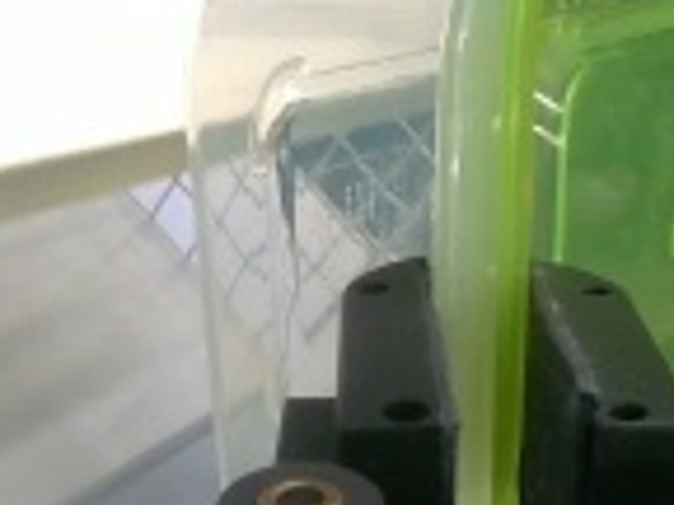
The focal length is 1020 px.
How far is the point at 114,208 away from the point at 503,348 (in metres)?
0.390

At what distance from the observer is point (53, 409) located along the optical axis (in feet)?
1.246

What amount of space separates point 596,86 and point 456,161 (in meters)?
0.097

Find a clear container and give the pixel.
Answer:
(320, 165)

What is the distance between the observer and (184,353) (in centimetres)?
43.9

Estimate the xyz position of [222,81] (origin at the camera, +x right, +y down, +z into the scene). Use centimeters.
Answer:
(-1.9, -2.9, 18.3)

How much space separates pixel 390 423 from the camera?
80mm

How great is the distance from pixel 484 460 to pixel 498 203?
0.089ft

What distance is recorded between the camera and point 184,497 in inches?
15.85

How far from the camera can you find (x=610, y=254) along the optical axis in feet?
0.678

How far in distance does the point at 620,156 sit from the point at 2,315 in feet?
0.886

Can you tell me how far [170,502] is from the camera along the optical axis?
398 mm

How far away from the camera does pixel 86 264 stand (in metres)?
0.442

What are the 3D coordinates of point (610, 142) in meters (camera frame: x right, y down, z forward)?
(0.054, -0.021, 0.199)

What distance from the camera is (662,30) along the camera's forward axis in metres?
0.196
